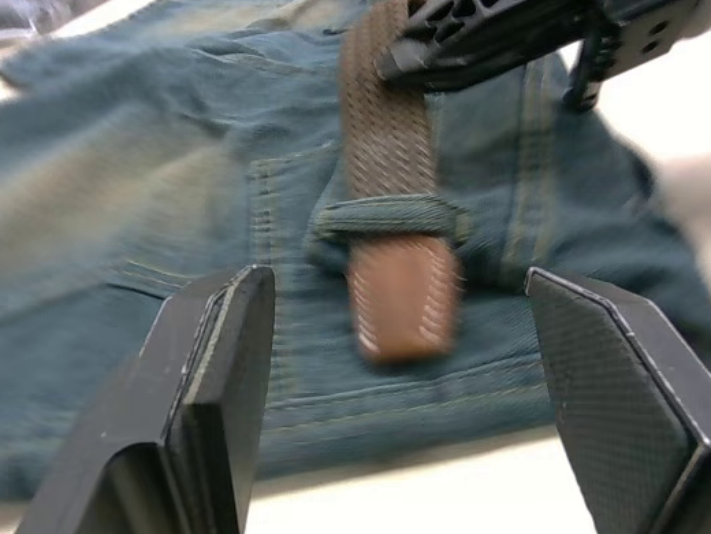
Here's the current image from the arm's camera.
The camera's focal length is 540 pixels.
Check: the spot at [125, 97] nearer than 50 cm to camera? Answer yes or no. Yes.
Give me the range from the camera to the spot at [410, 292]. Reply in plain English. Looking through the camera, the spot at [410, 292] is about 16.7 cm away.
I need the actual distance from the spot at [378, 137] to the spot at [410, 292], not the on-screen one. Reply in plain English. As the crow flies, the spot at [378, 137] to the spot at [410, 292] is 7.2 cm.
